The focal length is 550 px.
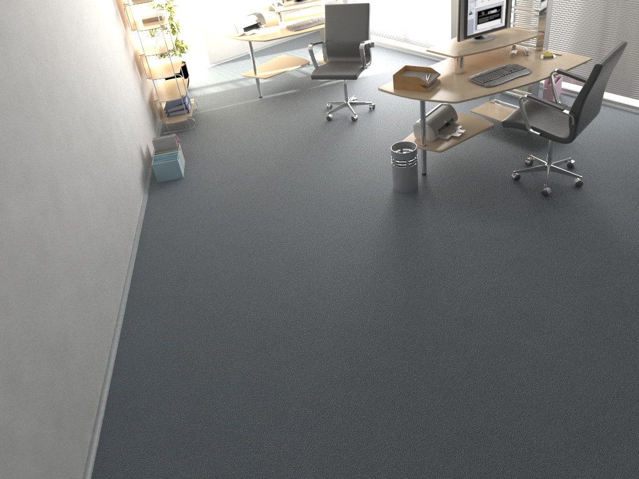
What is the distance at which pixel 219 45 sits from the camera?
795 centimetres

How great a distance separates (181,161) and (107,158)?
4.02ft

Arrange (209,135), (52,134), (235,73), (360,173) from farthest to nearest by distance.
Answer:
(235,73), (209,135), (360,173), (52,134)

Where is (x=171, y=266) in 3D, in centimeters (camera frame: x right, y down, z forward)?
(-111, 20, 416)

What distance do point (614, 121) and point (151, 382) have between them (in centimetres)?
455

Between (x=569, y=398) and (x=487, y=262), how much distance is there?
3.73ft

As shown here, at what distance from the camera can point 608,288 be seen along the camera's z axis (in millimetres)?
3382

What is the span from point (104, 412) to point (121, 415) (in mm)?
110

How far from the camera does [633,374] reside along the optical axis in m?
2.86

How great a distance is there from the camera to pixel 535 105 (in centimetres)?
431

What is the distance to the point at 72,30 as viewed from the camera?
12.9 ft

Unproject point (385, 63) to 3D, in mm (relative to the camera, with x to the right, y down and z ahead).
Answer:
(858, -2275, 7141)

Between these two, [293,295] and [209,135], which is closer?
[293,295]

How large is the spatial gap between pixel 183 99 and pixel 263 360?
12.9 feet

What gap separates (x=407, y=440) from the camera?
272cm

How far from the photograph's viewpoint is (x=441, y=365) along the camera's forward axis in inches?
121

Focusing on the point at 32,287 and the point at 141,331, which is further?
the point at 141,331

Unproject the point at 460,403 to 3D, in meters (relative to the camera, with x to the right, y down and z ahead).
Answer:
(0.73, 0.85, 2.86)

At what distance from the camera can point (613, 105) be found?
5311 mm

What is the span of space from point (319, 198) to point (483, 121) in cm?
158

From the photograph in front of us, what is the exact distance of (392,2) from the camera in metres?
7.29

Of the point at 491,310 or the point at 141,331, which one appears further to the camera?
the point at 141,331

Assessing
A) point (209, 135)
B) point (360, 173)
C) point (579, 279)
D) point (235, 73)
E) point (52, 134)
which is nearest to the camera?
point (52, 134)
